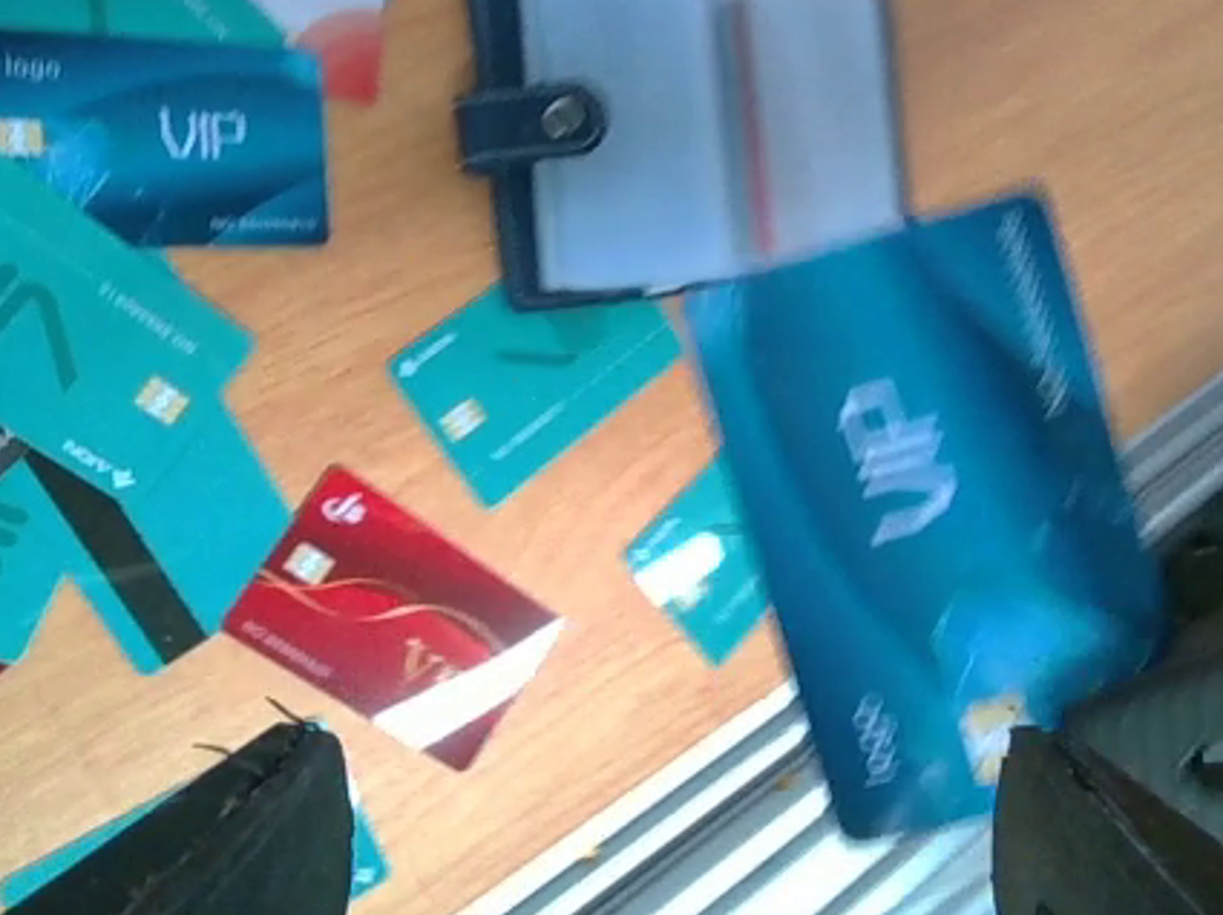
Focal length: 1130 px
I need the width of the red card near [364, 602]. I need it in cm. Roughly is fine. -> roughly 5 cm
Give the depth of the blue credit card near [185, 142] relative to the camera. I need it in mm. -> It's 294 mm away.
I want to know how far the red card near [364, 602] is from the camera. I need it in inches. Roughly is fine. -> The camera is 13 in from the red card near [364, 602].
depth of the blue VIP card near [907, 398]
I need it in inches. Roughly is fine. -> That's 6 in.
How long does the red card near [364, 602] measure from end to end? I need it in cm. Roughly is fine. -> Maybe 8 cm.
